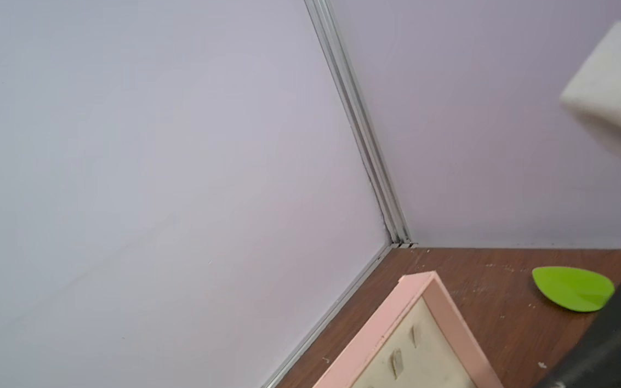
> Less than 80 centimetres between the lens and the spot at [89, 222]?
Yes.
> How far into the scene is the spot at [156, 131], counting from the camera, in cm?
52.8 centimetres.
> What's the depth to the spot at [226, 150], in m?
0.588 metres.
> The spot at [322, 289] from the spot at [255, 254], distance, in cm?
15.8 centimetres.
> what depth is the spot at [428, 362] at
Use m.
0.208 metres.
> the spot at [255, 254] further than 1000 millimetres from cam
No.
